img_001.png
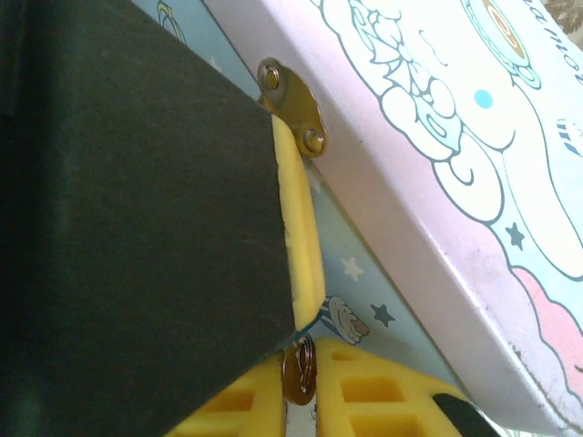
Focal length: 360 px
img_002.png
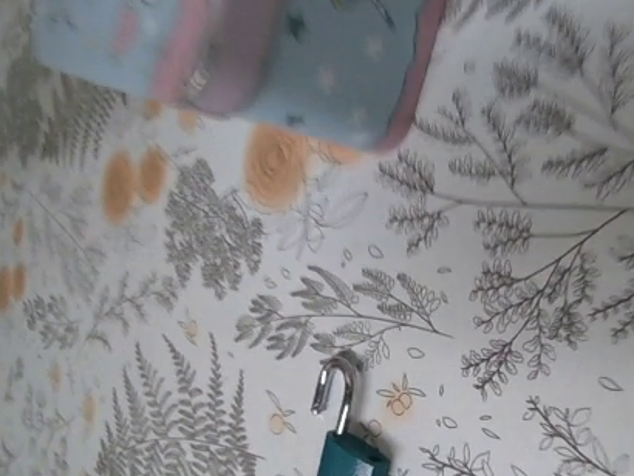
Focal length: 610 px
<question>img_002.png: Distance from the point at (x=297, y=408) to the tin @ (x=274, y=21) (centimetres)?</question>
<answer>13.6 cm</answer>
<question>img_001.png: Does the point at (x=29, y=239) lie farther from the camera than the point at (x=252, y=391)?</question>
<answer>No</answer>
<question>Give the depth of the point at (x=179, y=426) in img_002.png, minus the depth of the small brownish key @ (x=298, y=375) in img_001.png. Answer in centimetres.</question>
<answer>20.5 cm</answer>
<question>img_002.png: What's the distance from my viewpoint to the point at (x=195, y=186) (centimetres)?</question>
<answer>29.3 cm</answer>
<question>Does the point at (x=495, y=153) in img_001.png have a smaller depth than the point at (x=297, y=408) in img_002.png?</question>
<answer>Yes</answer>
